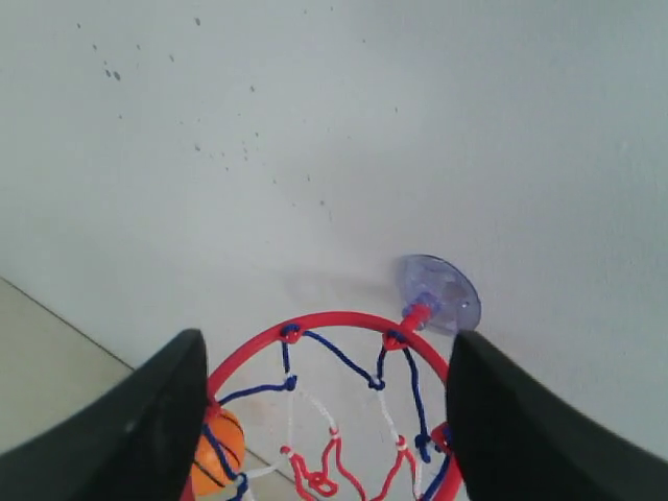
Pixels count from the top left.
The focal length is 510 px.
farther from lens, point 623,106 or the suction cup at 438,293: the suction cup at 438,293
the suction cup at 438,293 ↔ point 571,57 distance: 4.3 inches
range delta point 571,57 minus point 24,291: -22.0 inches
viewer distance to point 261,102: 9.8 inches
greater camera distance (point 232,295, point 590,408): point 232,295
